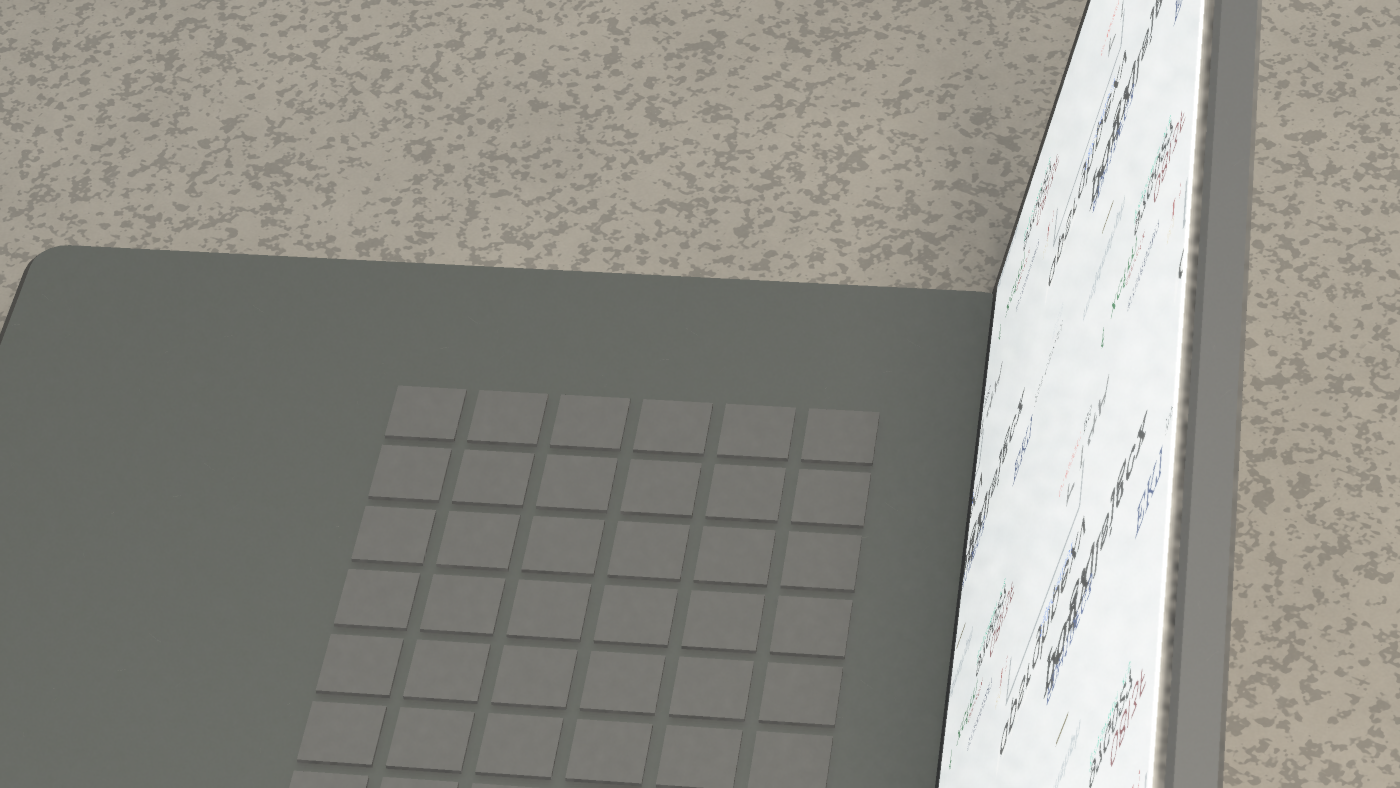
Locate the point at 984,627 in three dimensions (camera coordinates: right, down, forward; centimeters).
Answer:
(5.6, 4.6, 74.6)

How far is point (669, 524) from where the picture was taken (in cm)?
83.0

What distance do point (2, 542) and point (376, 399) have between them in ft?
0.297

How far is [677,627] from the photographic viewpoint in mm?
810

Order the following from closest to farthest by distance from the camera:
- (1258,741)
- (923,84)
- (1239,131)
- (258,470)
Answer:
1. (1239,131)
2. (1258,741)
3. (258,470)
4. (923,84)

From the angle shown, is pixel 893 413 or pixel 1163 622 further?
pixel 893 413

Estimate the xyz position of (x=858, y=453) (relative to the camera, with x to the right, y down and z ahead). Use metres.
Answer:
(0.035, 0.013, 0.842)

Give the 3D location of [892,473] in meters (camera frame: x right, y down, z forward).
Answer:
(0.043, 0.018, 0.838)

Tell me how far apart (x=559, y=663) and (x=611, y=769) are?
0.104 ft

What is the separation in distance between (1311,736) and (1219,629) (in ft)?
0.905

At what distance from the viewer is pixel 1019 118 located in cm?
93.8

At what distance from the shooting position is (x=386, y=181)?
3.069ft

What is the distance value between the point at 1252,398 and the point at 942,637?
0.360ft

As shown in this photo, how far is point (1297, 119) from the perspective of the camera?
93.2 centimetres

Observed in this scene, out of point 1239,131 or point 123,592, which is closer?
point 1239,131

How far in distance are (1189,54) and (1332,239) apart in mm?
276

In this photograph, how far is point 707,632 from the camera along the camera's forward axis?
0.807m

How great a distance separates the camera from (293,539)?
835 millimetres

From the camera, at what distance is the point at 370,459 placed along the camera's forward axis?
33.49 inches

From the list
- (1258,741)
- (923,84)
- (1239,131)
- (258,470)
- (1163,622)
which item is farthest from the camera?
(923,84)

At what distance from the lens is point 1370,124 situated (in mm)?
929

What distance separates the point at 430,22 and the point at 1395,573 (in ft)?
0.992
